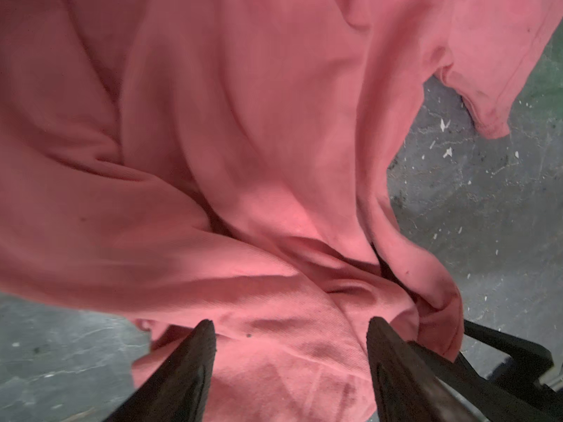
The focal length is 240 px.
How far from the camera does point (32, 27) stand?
3.66 inches

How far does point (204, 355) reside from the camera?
84 millimetres

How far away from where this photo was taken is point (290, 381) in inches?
5.60

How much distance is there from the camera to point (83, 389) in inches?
5.35

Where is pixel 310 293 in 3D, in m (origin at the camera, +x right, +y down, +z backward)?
(0.016, 0.042, -0.132)

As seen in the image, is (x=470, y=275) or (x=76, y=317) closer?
(x=76, y=317)

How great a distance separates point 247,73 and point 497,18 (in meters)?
0.202

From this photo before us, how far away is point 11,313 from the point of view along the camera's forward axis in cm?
11.6

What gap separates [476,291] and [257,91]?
1.034 ft

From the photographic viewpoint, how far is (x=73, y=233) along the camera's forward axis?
0.101 meters

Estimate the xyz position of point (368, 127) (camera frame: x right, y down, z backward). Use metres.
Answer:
(0.053, -0.047, -0.139)

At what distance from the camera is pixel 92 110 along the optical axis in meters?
0.104

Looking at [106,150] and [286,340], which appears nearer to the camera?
[106,150]

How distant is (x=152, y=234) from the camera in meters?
0.111

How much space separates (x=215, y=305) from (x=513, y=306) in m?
0.408

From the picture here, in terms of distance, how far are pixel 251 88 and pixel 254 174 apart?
0.040 m

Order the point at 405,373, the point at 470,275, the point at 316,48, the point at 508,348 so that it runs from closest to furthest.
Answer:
the point at 405,373 < the point at 316,48 < the point at 508,348 < the point at 470,275
